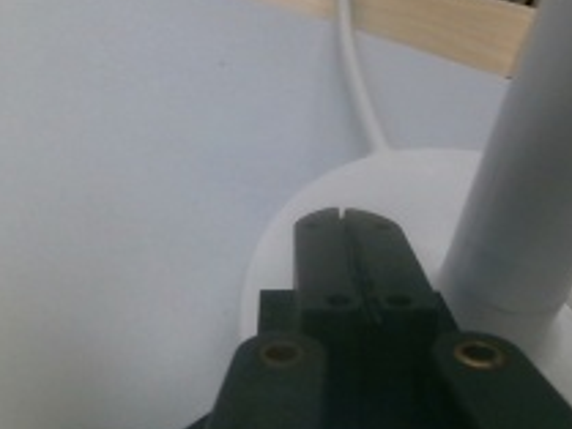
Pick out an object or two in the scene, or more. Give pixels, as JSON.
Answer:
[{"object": "white cable", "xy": [348, 39]}]

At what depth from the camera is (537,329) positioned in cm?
10.6

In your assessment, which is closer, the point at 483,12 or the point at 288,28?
the point at 288,28

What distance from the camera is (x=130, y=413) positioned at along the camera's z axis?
13.4cm

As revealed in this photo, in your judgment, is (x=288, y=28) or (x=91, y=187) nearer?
(x=91, y=187)

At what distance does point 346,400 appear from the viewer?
7.4 centimetres

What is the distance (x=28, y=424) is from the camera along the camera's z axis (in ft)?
0.430

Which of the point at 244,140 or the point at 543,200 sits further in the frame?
the point at 244,140

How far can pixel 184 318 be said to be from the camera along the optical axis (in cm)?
15.1

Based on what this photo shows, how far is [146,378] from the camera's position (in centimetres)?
14.0

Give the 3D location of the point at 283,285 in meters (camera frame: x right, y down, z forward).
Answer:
(0.000, 0.012, 0.103)

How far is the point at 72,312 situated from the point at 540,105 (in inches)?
4.77

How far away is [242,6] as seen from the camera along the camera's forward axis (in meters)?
0.256

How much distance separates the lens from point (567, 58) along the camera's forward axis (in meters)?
0.070

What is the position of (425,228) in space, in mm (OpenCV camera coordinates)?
(31, 3, 133)

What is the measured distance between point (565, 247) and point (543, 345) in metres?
0.033

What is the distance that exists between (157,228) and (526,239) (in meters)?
0.110

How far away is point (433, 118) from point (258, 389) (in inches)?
6.49
